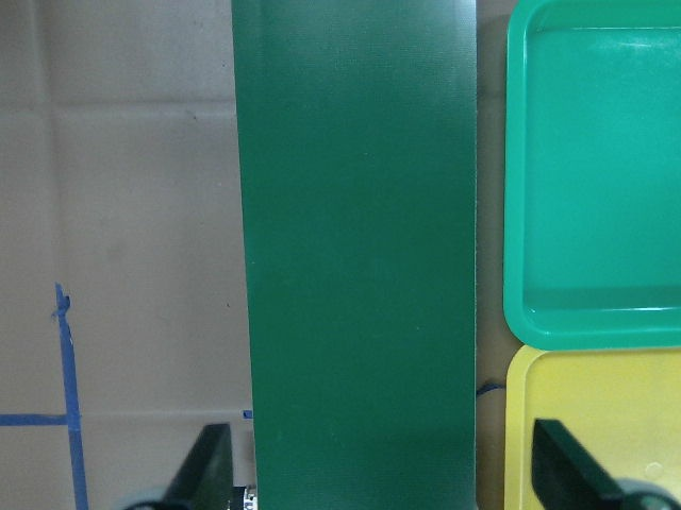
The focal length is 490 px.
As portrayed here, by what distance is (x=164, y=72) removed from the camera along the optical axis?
368mm

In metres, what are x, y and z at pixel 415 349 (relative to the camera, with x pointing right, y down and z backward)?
(0.045, 0.064, -0.322)

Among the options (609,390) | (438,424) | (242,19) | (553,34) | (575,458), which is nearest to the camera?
(575,458)

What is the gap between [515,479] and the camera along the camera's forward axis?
0.384 meters

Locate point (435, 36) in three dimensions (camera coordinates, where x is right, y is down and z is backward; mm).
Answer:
(54, -131, -298)

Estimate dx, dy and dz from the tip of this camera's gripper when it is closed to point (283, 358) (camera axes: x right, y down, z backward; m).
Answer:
(-0.052, 0.010, -0.161)

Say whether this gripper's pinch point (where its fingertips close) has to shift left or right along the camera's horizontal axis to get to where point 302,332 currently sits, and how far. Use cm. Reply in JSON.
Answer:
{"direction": "left", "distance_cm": 3.9}

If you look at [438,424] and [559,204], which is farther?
[559,204]

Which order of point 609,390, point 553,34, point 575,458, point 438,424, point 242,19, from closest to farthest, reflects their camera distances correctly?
point 575,458 → point 242,19 → point 438,424 → point 553,34 → point 609,390

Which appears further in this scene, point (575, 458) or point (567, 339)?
point (567, 339)

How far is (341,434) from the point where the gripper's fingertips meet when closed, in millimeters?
180

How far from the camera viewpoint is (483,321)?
0.395m

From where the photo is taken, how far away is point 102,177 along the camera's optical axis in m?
0.377

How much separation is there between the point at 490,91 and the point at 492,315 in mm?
174

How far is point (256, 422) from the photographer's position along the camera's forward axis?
325 mm

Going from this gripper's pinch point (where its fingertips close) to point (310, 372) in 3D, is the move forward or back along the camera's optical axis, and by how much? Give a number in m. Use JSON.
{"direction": "forward", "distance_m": 0.162}

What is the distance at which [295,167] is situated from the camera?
306mm

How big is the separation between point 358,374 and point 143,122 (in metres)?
0.246

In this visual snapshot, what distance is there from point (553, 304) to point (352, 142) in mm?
213

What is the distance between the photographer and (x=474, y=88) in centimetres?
30.2

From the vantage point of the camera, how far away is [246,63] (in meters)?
0.297

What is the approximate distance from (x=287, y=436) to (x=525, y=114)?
277 mm

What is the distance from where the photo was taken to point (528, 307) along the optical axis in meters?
0.388

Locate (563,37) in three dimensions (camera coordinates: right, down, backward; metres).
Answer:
(0.162, -0.160, -0.366)

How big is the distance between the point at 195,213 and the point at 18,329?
17.2 cm

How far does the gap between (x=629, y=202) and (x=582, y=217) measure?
0.038 m

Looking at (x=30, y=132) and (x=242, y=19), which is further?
(x=30, y=132)
